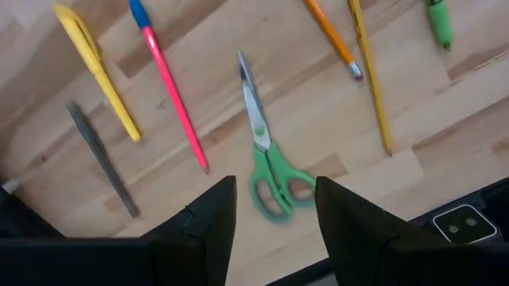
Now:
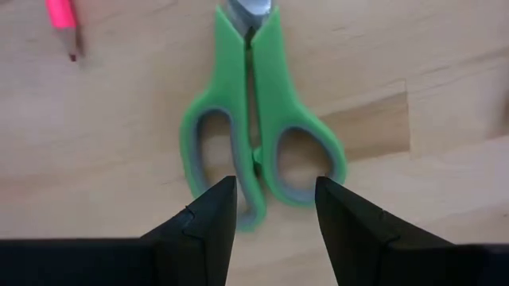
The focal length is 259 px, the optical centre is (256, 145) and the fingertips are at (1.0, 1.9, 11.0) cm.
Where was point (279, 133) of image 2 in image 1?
[287, 181]
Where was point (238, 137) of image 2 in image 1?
[271, 186]
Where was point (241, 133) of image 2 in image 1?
[272, 184]
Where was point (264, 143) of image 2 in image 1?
[282, 186]
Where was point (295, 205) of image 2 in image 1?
[306, 207]
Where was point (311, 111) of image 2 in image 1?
[297, 170]
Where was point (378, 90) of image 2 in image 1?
[322, 154]
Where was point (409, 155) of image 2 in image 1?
[348, 175]
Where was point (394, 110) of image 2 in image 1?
[333, 160]
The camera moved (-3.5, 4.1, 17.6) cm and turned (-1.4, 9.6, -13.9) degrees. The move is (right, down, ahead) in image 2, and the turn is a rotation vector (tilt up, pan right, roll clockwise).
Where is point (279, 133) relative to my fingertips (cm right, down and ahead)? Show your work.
In image 1: (287, 181)
Lens distortion: small
Without the rotation = (287, 181) rotated by (1.4, -9.6, 13.9) degrees = (235, 176)
Shift in x = 235 - 279 = -44 px
Pixels from centre = 235 - 256 = -21 px
Depth = (focal length * move right - pixels from centre * move ahead) / shift = (259 * (-3.5) - (-21) * 17.6) / (-44) = (-906.5 - (-369.6)) / (-44) = -536.9 / (-44) = 12.2 cm
Right of the camera = (x - centre x) * depth / focal length = (279 - 256) * 12.2 / 259 = 1.1 cm
Down from the camera = (y - centre y) * depth / focal length = (133 - 145) * 12.2 / 259 = -0.6 cm
From the fingertips = (right, down, depth) - fingertips = (1.1, -0.6, 12.2) - (1.0, 1.9, 11.0) = (0.1, -2.5, 1.2) cm
Is that point where the fingertips would close? no
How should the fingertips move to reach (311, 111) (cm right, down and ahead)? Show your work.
In image 1: (297, 170)
Lens distortion: small
Without the rotation = (297, 170) rotated by (1.4, -9.6, 13.9) degrees = (247, 167)
Shift in x = 247 - 311 = -64 px
Pixels from centre = 247 - 256 = -9 px
Depth = (focal length * move right - pixels from centre * move ahead) / shift = (259 * (-3.5) - (-9) * 17.6) / (-64) = (-906.5 - (-158.4)) / (-64) = -748.1 / (-64) = 11.7 cm
Right of the camera = (x - centre x) * depth / focal length = (311 - 256) * 11.7 / 259 = 2.5 cm
Down from the camera = (y - centre y) * depth / focal length = (111 - 145) * 11.7 / 259 = -1.5 cm
From the fingertips = (right, down, depth) - fingertips = (2.5, -1.5, 11.7) - (1.0, 1.9, 11.0) = (1.5, -3.4, 0.7) cm
Is that point where the fingertips would close? no
